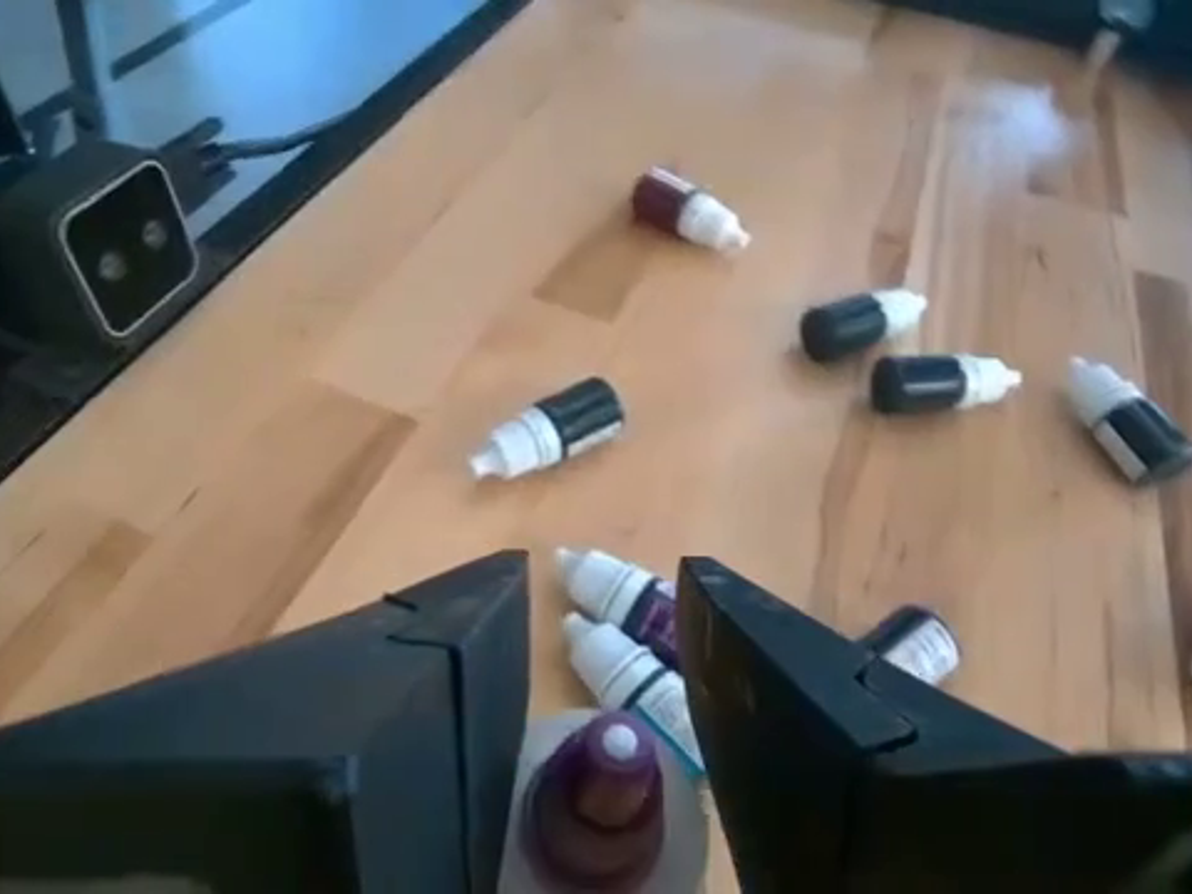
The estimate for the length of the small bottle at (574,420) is 4.8 cm.
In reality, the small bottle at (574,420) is 1.8 cm wide.
